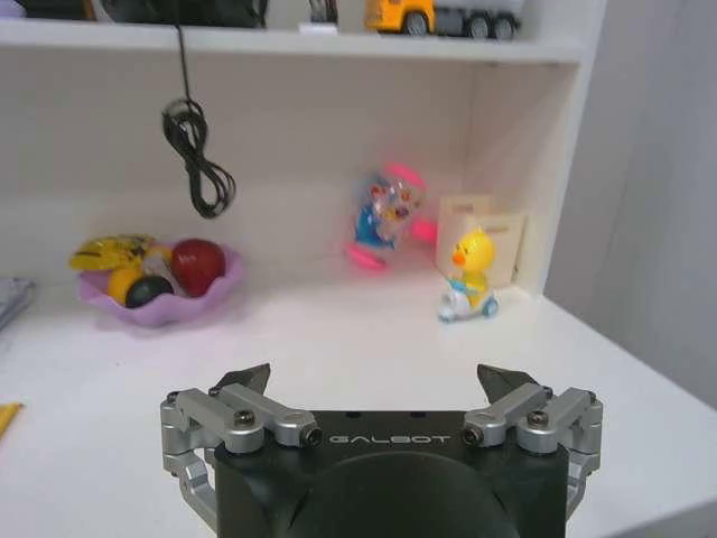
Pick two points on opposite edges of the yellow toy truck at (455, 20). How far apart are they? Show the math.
Physical span: about 19.8 cm
Edges: (365, 20), (520, 20)
Span in the image = 520 - 365 = 155 px
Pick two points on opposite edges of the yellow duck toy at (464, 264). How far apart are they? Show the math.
Physical span: about 11.1 cm
Edges: (463, 235), (468, 317)
Span in the image = sqrt((468 - 463)^2 + (317 - 235)^2) = 82 px
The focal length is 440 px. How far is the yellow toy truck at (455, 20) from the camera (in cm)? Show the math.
Distance = focal length * physical span / span in the image = 440 * 19.8 / 155 = 56.2 cm
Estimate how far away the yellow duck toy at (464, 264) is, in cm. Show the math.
Distance = focal length * physical span / span in the image = 440 * 11.1 / 82 = 59.6 cm
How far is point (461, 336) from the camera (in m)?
0.564
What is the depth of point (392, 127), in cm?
74.0
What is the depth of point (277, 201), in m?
0.734
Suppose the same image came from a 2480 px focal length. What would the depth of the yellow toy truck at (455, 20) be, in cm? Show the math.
Distance = focal length * physical span / span in the image = 2480 * 19.8 / 155 = 316.8 cm
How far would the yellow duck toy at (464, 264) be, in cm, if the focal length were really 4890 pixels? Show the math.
Distance = focal length * physical span / span in the image = 4890 * 11.1 / 82 = 661.9 cm
